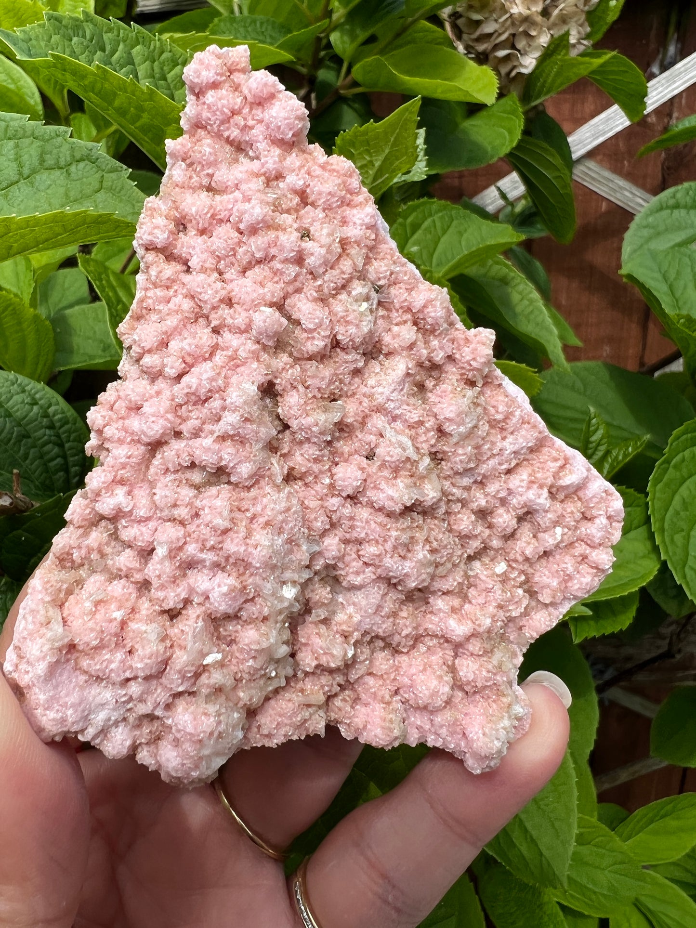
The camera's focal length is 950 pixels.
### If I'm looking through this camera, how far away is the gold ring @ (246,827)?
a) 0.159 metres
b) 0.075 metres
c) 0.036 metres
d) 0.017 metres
a) 0.159 metres

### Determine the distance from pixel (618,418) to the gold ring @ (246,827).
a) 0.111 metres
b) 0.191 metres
a) 0.111 metres

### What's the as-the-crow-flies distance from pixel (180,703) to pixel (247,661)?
0.010 metres

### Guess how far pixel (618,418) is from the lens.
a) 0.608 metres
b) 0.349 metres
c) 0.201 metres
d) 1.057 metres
c) 0.201 metres

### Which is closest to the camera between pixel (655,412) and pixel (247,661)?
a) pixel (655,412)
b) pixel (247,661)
b) pixel (247,661)

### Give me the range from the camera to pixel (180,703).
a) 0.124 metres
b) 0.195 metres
a) 0.124 metres

